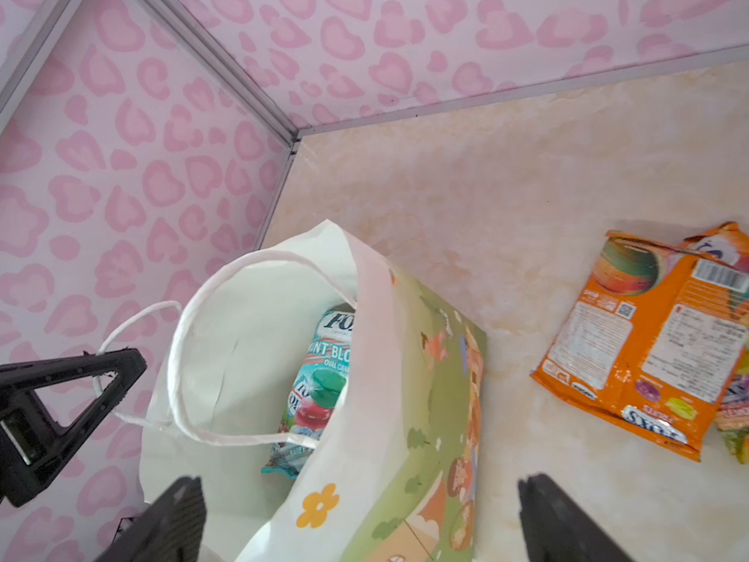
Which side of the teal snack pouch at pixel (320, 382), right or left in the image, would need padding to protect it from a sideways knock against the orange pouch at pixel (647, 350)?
Right
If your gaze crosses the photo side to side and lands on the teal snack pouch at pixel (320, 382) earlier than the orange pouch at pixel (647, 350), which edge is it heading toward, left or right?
Right
